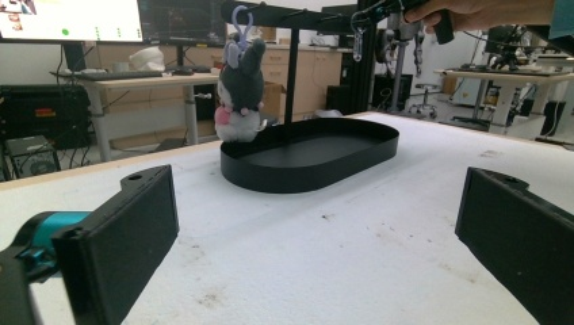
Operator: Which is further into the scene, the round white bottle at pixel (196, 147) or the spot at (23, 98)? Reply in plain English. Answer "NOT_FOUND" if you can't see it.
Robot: NOT_FOUND
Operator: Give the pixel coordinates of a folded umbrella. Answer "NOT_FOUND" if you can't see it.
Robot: NOT_FOUND
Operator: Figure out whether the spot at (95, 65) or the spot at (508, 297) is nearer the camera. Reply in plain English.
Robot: Comparing how far the spot at (508, 297) and the spot at (95, 65) are from the camera, the nearer is the spot at (508, 297).
